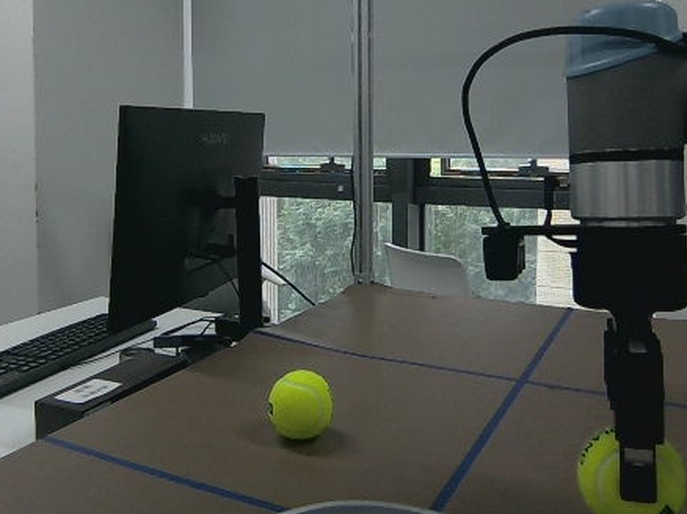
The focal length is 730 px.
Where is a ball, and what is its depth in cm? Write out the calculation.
Position in the image: (300, 403)
Opposite edges: (300, 370), (300, 439)
Span in the image = 439 - 370 = 69 px
Physical span ≈ 6.6 cm
Depth = focal length * physical span / span in the image = 730 * 6.6 / 69 = 69.8 cm
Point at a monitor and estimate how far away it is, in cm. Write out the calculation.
Position in the image: (185, 231)
Opposite edges: (185, 304), (188, 108)
Span in the image = sqrt((188 - 185)^2 + (304 - 108)^2) = 196 px
Physical span ≈ 31.1 cm
Depth = focal length * physical span / span in the image = 730 * 31.1 / 196 = 115.8 cm
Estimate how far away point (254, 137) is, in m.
1.40
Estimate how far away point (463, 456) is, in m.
0.70
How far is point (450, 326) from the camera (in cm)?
112.2
